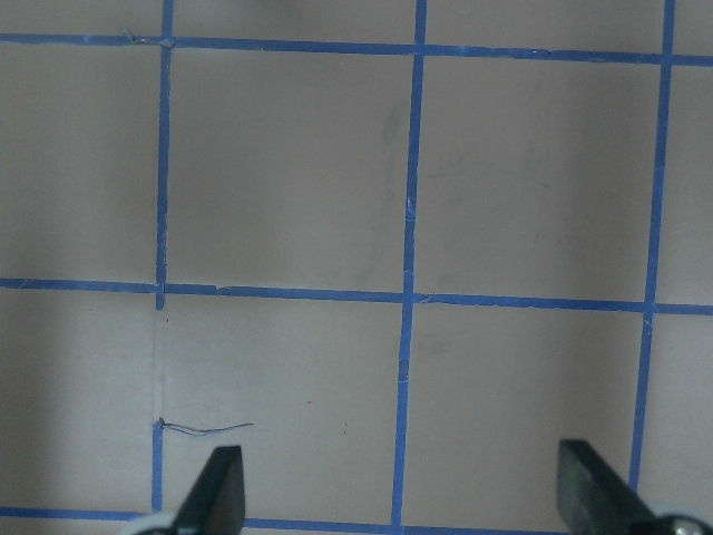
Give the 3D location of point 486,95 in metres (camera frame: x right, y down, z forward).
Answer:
(0.122, -0.165, 0.496)

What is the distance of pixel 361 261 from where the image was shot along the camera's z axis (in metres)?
0.510

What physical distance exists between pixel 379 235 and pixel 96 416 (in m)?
0.340

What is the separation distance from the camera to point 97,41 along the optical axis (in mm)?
497

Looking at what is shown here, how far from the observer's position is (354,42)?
494 mm

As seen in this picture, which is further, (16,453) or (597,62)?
(16,453)

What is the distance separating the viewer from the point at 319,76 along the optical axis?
1.630 feet

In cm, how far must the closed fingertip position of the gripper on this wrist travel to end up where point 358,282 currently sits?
35.4

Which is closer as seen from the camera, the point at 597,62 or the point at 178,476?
the point at 597,62

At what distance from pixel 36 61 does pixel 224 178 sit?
0.214m

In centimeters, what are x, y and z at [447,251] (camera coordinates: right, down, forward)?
(8.7, -1.6, 50.8)

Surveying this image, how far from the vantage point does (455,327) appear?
51.4cm

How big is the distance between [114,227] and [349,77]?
0.895ft

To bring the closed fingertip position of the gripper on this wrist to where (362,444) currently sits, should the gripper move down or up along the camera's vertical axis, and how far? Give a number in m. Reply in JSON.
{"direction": "down", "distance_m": 0.121}

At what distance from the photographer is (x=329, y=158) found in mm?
503

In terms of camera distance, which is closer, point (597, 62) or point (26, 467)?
point (597, 62)

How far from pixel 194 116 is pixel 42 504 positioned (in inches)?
16.82

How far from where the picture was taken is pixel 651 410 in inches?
20.35

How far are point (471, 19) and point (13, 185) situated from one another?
1.553 feet

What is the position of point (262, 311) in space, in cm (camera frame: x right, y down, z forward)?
(-9.6, 4.4, 51.5)

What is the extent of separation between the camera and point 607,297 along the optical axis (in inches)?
20.04

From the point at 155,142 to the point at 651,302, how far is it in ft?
1.672

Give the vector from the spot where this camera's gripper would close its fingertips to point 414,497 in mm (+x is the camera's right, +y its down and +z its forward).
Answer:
(45, 176, 367)

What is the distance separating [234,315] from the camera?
0.516 meters

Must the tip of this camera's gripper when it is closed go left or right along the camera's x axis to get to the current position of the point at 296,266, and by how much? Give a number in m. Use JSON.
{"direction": "left", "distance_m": 0.073}
